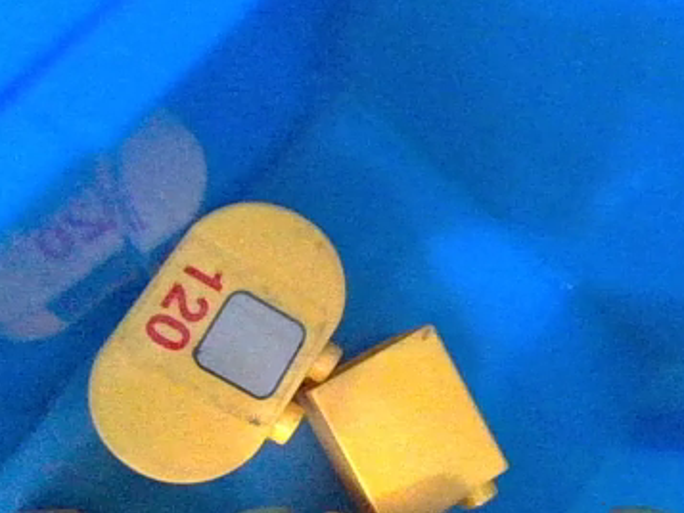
**Question:** Checking: how far is the spot at pixel (399, 104) from my camera right now?
**Answer:** 197 mm

**Question:** Which sits closer to the camera, the blue tray @ (629, 50) or the spot at pixel (627, 299), in this frame?
**Answer:** the blue tray @ (629, 50)

**Question:** Would you say the spot at pixel (587, 18) sits under 70 mm away from the camera? Reply YES or NO.
**Answer:** NO

**Question:** farther from camera: the spot at pixel (600, 83) than the spot at pixel (573, 297)? Reply YES or NO.
**Answer:** NO

**Question:** Could you check if the spot at pixel (8, 85) is closer to the camera than 200 mm? Reply YES or NO.
**Answer:** YES

**Question:** Not the pixel distance, the real one: how far is the spot at pixel (307, 73) from the blue tray @ (629, 50)?
**Answer:** 66 mm

**Question:** Can you tell how far the spot at pixel (307, 73) is from the camera?
**Answer:** 159 mm

